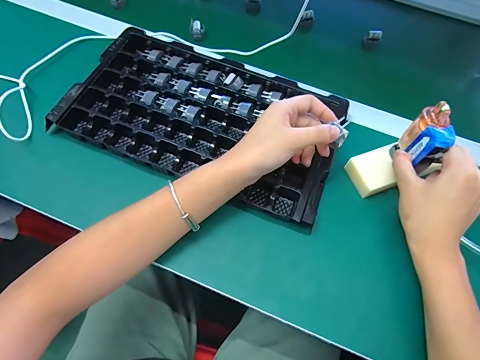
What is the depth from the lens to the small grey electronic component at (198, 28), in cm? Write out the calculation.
Edge pixels: (197, 19), (197, 41)
Real span across the view ≈ 3.7 cm
Apparent span = 41 - 19 = 22 px
Focal length ≈ 300 px
Distance from the camera = focal length · real span / apparent span = 300 · 3.7 / 22 = 50.5 cm
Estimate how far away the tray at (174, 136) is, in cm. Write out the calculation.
Edge pixels: (66, 92), (323, 190)
Real span across the view ≈ 38.2 cm
Apparent span = √((323 - 66)² + (190 - 92)²) = 275 px
Distance from the camera = focal length · real span / apparent span = 300 · 38.2 / 275 = 41.7 cm
